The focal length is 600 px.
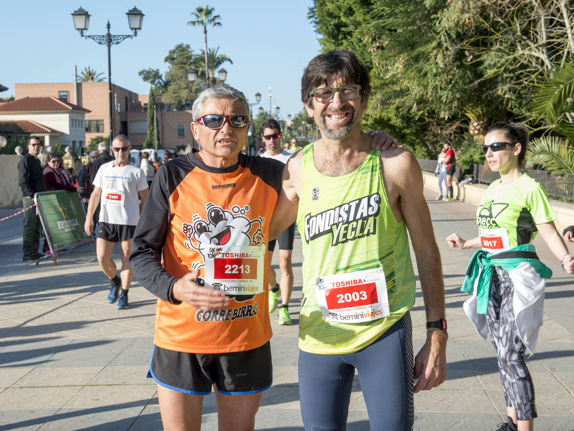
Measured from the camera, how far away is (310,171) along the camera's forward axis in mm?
2545

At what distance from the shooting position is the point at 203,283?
2542 mm

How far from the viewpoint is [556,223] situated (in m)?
12.4

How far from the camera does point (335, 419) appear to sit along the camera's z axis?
7.93 feet

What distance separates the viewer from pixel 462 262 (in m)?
9.75

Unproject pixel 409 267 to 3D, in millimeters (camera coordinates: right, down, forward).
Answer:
(515, 219, 2550)

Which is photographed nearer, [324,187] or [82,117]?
[324,187]

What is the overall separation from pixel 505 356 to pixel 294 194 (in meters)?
1.77

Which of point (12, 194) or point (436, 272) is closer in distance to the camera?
point (436, 272)

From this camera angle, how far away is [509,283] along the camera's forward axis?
3.67 meters

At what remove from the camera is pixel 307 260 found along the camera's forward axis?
254 centimetres

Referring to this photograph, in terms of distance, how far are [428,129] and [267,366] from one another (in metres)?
29.8

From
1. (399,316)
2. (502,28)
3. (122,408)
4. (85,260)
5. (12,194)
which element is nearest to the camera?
(399,316)

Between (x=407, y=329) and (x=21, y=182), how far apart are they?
9.71 m

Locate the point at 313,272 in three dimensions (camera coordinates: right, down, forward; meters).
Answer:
(0.11, 0.24, 2.49)

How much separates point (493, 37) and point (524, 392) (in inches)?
675

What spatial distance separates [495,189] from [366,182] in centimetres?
188

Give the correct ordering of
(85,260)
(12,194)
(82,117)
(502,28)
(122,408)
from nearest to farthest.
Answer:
(122,408)
(85,260)
(502,28)
(12,194)
(82,117)

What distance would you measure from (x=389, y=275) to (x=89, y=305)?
18.4ft

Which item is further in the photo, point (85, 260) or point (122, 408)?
point (85, 260)

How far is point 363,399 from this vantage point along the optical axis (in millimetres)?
4367

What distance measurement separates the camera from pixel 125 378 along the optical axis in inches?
184

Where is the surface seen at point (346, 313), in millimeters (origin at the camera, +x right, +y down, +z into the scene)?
(237, 389, 2414)
